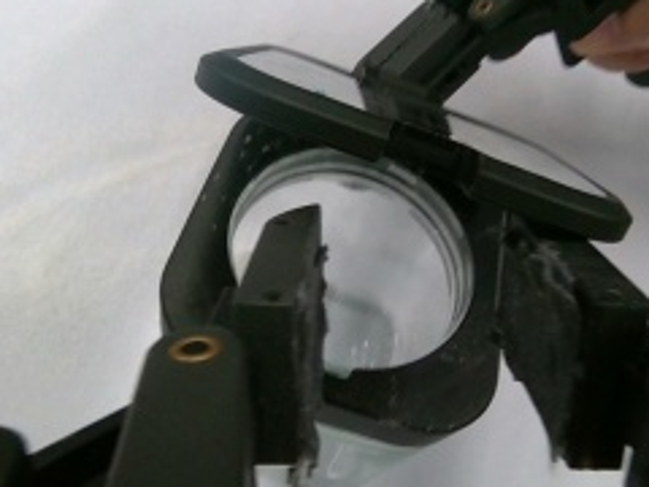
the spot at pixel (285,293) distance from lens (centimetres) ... 8
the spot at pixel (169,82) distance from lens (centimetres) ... 25
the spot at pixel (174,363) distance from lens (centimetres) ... 7
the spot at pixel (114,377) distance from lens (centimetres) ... 19
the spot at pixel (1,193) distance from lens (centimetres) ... 21
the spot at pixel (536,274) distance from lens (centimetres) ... 9
